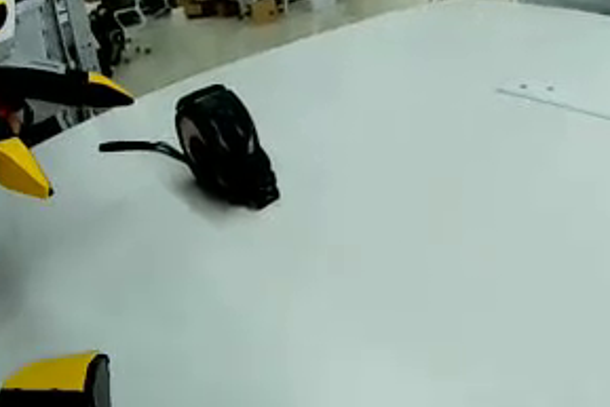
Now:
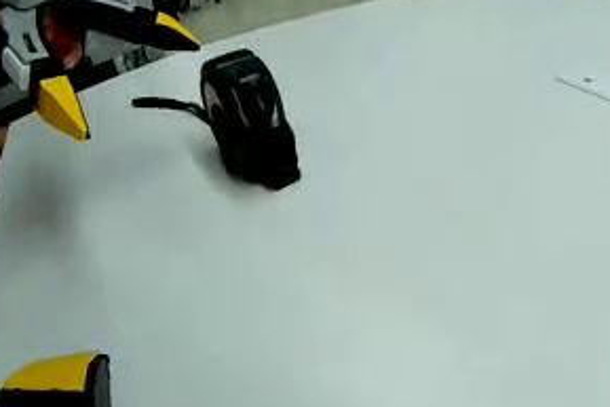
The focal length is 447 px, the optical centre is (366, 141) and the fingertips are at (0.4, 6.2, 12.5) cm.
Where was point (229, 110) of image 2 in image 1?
[208, 140]
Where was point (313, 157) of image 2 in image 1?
[288, 181]
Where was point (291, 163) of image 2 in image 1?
[270, 184]
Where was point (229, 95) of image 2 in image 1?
[208, 126]
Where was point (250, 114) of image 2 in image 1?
[230, 141]
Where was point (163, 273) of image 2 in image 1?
[150, 303]
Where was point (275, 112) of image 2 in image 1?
[251, 139]
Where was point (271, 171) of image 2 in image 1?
[253, 192]
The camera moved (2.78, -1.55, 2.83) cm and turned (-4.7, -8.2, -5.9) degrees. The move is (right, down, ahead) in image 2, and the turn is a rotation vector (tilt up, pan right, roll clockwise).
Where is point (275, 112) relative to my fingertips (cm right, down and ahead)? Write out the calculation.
In image 1: (251, 139)
Lens distortion: small
Without the rotation = (251, 139) rotated by (4.7, 8.2, 5.9) degrees = (319, 94)
Parallax in x = 319 - 275 = 44 px
Pixels from centre = 319 - 366 = -47 px
Depth = (focal length · move right - pixels from centre · move ahead) / parallax = (447 · 2.78 - (-47) · 2.83) / 44 = (1242.66 - (-133.01)) / 44 = 1375.67 / 44 = 31.3 cm
Right of the camera = (x - centre x) · depth / focal length = (275 - 366) · 31.3 / 447 = -6.4 cm
Down from the camera = (y - centre y) · depth / focal length = (112 - 141) · 31.3 / 447 = -2.0 cm
Offset = (right, down, depth) - fingertips = (-6.4, -2.0, 31.3) - (0.4, 6.2, 12.5) = (-6.8, -8.2, 18.8) cm
Between the fingers? no
